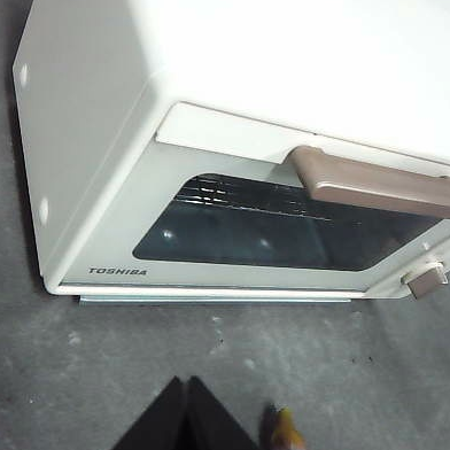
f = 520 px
### What distance is the handle near (336,179) from the robot's fingertips, in centimeters? A rough figure will do. Format: JSON
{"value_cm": 17}

